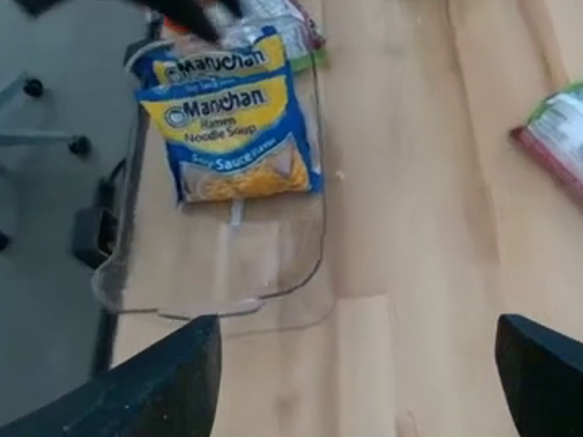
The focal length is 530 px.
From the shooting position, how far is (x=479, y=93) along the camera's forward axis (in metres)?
0.502

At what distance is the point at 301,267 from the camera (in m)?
0.462

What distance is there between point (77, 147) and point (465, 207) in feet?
5.236

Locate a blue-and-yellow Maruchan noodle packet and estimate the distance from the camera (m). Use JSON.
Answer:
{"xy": [226, 142], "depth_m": 0.459}

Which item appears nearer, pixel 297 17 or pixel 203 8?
pixel 203 8

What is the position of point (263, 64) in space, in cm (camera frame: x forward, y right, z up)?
(45.5, -2.3, 13.1)

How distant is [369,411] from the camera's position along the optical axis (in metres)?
0.391

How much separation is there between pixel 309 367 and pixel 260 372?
0.041m

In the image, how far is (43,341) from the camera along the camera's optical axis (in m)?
1.503

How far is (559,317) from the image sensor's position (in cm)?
38.9

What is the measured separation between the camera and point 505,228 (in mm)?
433

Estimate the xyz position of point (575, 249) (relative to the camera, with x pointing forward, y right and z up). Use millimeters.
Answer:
(410, 229, -25)

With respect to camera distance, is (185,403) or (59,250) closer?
(185,403)

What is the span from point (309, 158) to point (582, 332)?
0.868 ft

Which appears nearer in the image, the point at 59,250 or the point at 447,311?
the point at 447,311

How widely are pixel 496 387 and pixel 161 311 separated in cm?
28.8

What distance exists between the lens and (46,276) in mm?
1604

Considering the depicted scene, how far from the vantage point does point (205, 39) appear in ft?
1.155
